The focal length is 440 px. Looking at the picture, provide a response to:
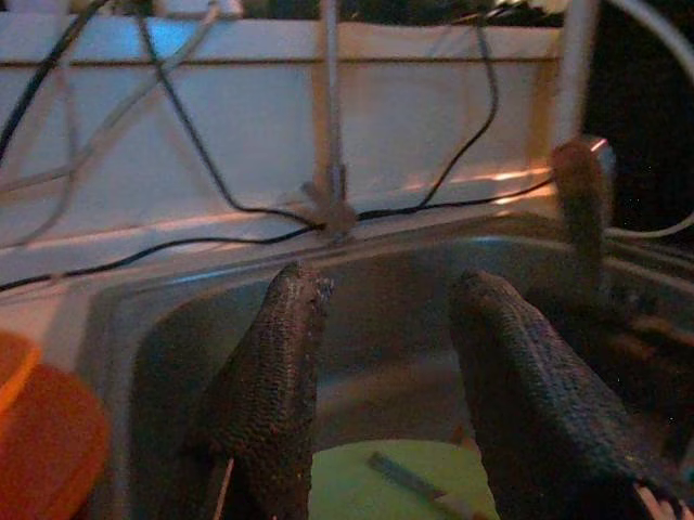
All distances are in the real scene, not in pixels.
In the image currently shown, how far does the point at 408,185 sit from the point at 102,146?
1.210 ft

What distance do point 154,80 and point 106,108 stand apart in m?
0.052

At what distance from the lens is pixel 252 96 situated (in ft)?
1.522

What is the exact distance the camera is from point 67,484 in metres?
0.190

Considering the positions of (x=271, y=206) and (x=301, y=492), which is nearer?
(x=301, y=492)

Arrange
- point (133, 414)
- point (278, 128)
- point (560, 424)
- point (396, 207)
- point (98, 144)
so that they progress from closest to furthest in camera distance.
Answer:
point (560, 424), point (133, 414), point (98, 144), point (278, 128), point (396, 207)

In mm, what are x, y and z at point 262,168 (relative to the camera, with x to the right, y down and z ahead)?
(-98, -105, 496)

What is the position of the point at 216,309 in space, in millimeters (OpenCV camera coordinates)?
(-127, 46, 415)

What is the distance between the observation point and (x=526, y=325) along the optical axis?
0.074m

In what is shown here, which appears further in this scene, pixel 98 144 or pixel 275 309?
pixel 98 144

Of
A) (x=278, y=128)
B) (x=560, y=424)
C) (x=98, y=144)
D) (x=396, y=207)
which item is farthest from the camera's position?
(x=396, y=207)

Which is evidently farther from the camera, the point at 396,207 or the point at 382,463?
the point at 396,207

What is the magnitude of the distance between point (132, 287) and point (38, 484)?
24.2cm

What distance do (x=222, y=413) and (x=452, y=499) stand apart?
376mm

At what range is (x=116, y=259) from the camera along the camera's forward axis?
1.500 ft

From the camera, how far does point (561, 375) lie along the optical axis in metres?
0.063

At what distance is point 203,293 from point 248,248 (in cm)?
10.0

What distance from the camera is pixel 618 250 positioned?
465 mm

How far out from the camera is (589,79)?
1.668ft

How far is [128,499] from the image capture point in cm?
20.6

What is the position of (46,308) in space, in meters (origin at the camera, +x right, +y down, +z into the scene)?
(-0.269, 0.042, 0.386)

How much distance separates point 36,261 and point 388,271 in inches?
14.17

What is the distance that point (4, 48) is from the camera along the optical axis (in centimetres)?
34.8
